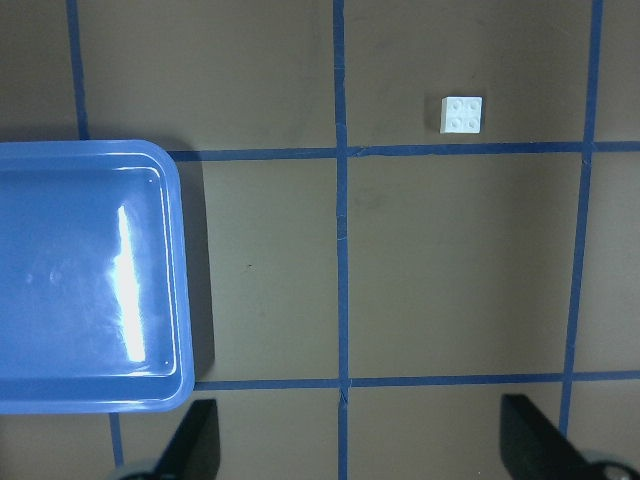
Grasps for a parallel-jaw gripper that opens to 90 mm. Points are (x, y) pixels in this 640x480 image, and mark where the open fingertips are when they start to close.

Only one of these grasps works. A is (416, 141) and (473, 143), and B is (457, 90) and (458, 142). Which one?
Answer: B

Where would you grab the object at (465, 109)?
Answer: [[429, 116], [486, 116]]

